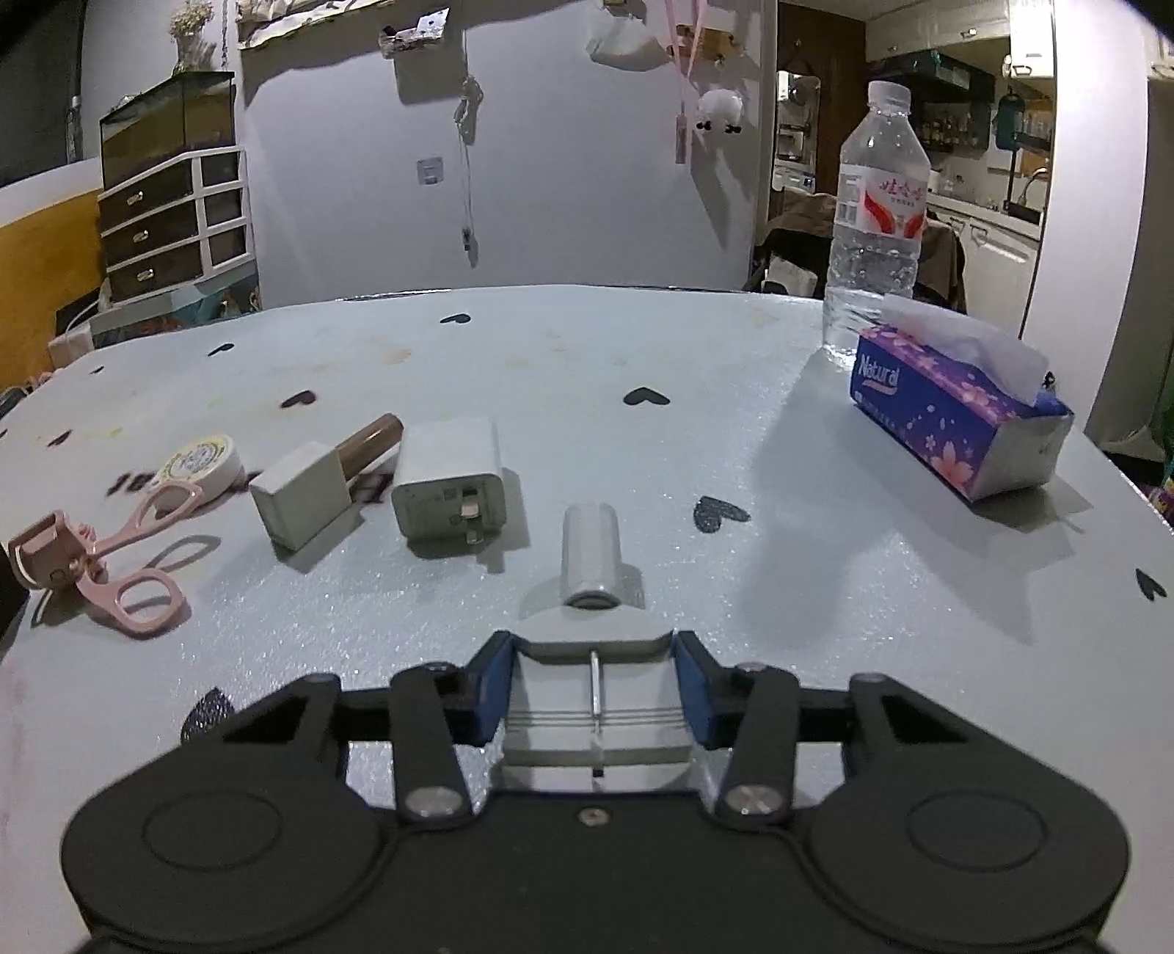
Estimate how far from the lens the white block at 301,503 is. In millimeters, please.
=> 201
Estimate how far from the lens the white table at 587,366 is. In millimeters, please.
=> 350
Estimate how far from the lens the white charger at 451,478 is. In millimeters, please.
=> 199
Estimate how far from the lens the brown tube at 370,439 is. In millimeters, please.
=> 238
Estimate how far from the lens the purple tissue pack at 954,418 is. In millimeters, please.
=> 228
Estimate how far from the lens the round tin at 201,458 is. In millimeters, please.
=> 235
